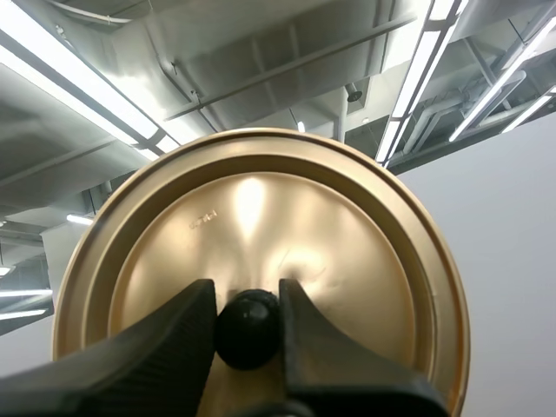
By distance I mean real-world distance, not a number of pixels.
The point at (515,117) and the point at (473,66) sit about 1.26 m from each other.
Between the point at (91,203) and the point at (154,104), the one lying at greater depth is the point at (91,203).
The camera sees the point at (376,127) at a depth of 3.94 m.
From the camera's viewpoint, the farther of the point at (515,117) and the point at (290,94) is the point at (515,117).
